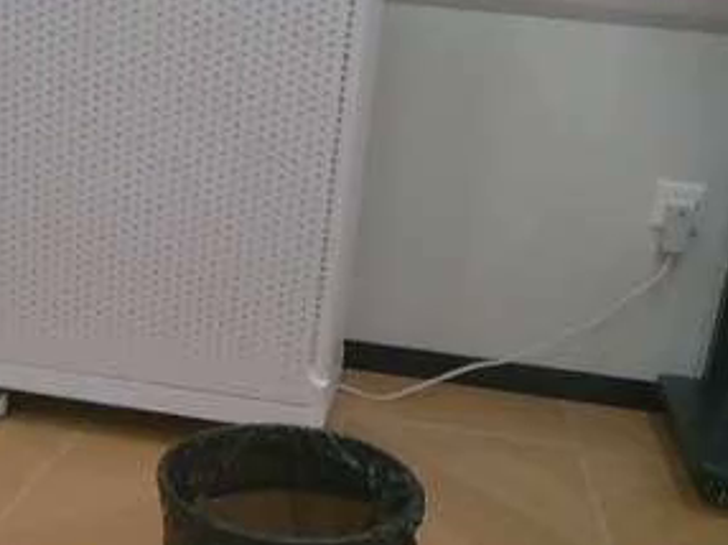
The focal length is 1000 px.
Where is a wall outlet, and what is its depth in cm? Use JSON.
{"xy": [678, 199], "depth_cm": 177.0}
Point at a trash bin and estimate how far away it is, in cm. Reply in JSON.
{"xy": [288, 543], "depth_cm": 76.4}
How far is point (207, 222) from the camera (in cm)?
142.3
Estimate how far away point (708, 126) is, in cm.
173.7
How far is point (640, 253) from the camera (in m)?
1.823
